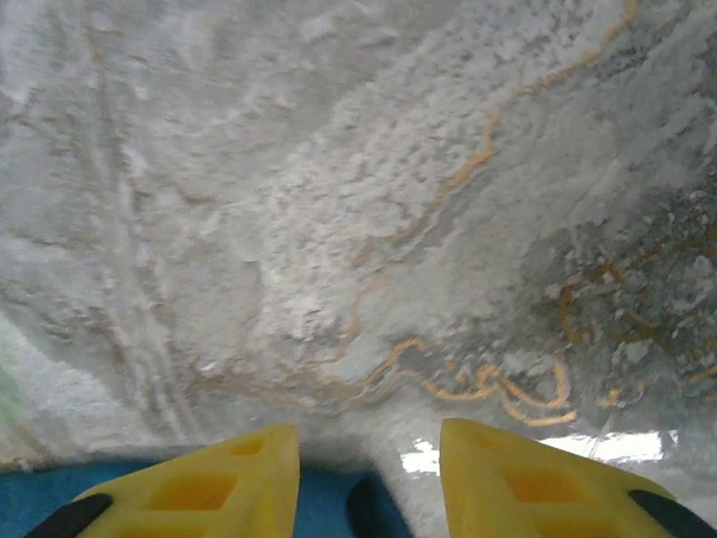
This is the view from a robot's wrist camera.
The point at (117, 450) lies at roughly 0.241 metres from the camera.
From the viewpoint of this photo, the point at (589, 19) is 0.084 metres away.
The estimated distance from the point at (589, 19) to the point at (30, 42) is 0.193 metres.
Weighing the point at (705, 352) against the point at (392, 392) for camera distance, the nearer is the point at (705, 352).
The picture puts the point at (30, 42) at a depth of 0.174 metres.
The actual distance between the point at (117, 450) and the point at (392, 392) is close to 0.183 metres.
